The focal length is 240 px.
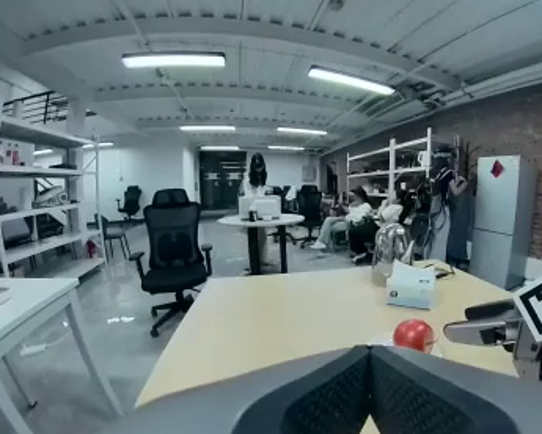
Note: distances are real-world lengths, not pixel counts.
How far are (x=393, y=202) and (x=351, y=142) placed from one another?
2.85m

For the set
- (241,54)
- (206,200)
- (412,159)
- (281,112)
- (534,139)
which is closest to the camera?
(534,139)

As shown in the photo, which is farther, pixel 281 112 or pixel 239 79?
pixel 281 112

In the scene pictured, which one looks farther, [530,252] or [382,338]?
[530,252]

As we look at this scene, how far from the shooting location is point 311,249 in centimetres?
406.6

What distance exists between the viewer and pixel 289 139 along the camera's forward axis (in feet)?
17.93

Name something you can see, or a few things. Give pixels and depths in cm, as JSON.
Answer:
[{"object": "apple", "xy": [410, 334], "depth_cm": 32.7}]

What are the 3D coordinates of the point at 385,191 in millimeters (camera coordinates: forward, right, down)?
(4099, 2117, -530)

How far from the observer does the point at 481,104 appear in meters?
2.20

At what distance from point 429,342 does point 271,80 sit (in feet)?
13.73

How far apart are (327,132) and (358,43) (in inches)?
113.58

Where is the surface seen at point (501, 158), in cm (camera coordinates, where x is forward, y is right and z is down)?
(158.1, 221.5, -67.4)

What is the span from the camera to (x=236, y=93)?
13.287ft

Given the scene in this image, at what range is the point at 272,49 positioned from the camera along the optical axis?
2724 mm

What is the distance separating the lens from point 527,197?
146.4 cm

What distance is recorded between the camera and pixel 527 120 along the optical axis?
1.56 meters

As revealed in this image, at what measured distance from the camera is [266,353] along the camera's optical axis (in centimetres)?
45.7

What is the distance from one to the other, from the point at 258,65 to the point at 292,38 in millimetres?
1080
